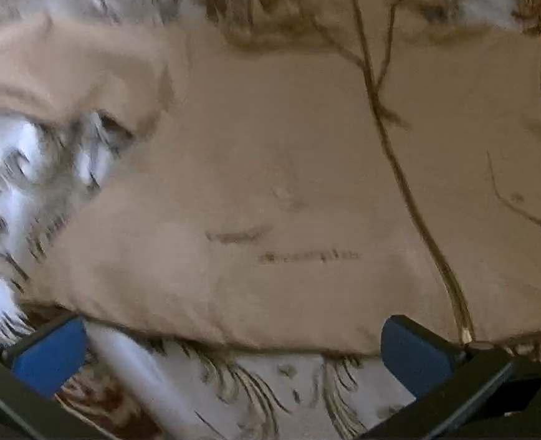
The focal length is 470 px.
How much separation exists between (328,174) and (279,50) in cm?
25.6

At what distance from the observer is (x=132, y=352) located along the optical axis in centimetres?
27.5

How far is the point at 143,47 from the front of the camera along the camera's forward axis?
0.538 meters

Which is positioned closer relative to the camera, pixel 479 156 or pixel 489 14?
pixel 479 156

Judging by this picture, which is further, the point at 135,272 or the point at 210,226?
the point at 210,226

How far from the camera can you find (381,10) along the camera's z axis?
60.1 cm

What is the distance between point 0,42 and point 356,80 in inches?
17.33

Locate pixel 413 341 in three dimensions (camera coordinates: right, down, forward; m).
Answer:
(0.039, 0.033, 0.118)

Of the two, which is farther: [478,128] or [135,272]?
[478,128]

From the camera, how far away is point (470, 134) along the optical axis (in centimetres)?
51.1

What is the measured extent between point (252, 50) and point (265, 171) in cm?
25.7

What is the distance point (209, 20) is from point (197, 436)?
2.051ft

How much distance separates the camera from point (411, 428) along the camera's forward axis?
67mm

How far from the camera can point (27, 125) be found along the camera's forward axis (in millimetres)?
423

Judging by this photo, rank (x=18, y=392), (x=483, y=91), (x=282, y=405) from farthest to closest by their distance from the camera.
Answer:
(x=483, y=91) > (x=282, y=405) > (x=18, y=392)

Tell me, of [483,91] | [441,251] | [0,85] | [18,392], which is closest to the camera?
[18,392]

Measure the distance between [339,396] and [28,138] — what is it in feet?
1.222

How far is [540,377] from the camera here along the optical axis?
80mm

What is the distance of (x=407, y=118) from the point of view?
0.539 m

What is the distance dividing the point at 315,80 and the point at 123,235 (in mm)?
352

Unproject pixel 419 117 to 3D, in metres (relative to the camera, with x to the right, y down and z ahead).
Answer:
(0.185, -0.124, 0.537)

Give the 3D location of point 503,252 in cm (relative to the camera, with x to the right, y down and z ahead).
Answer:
(20.0, 2.8, 35.9)

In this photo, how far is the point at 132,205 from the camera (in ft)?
1.229
